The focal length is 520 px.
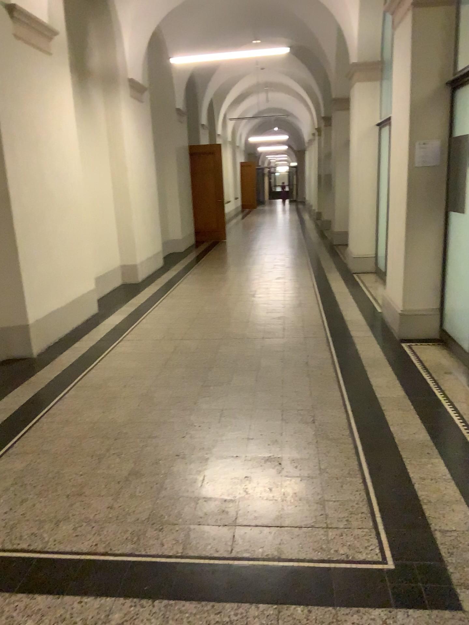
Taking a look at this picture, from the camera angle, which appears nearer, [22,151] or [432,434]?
[432,434]

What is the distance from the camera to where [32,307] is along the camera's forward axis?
15.7 ft

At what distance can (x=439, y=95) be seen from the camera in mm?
4348

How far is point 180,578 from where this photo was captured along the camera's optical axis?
6.55 feet

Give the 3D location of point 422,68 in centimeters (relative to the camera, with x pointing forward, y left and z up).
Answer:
(430, -155, 200)

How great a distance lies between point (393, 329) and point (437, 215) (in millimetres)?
1108

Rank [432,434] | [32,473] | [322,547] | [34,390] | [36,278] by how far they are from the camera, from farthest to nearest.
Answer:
[36,278]
[34,390]
[432,434]
[32,473]
[322,547]

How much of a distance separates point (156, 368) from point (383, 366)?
1.84 metres

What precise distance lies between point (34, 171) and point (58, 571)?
3.77 metres

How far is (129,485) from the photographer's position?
2.64 meters

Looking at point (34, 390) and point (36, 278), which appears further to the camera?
point (36, 278)

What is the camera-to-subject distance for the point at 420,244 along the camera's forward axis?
4.63m

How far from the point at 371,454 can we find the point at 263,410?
840mm

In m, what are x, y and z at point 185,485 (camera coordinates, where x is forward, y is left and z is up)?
(2.62, 0.25, -0.88)

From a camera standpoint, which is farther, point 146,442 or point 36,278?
point 36,278

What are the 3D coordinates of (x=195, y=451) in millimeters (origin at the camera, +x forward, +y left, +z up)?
(2949, 227, -800)

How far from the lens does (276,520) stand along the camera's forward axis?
2330mm

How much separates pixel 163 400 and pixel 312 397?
1.04 meters

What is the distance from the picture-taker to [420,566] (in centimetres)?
201

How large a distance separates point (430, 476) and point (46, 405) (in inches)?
101

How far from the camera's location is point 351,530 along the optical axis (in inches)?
88.2

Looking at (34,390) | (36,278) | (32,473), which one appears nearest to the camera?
(32,473)

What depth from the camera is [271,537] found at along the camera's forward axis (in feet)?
7.28
